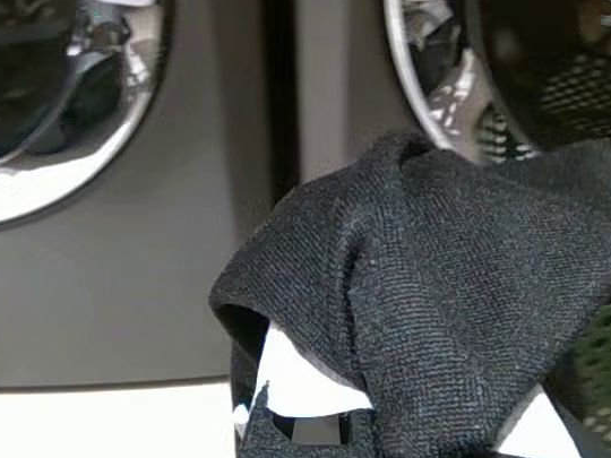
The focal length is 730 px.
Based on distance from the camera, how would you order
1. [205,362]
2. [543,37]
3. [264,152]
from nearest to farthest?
[543,37], [264,152], [205,362]

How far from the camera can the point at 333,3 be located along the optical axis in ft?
1.91

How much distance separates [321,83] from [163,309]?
1.125 feet

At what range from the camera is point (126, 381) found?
92.8 centimetres

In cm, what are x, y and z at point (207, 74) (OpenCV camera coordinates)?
(-8.5, -13.4, 64.0)

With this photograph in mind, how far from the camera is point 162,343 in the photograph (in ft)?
2.88

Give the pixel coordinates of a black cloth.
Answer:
(437, 287)

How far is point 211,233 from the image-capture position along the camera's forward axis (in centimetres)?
76.4

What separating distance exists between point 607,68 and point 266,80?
29.1 cm

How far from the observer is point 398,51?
1.933 feet

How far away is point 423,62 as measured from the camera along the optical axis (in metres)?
0.59

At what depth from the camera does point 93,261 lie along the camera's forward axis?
2.556 ft

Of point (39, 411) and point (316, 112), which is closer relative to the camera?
point (316, 112)

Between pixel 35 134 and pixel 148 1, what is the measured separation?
17.3 cm

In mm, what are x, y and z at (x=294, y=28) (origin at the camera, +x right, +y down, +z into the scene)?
(-9, -168, 623)

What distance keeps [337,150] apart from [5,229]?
0.34 m

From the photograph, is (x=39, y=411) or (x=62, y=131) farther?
(x=39, y=411)

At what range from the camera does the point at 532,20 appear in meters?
0.57
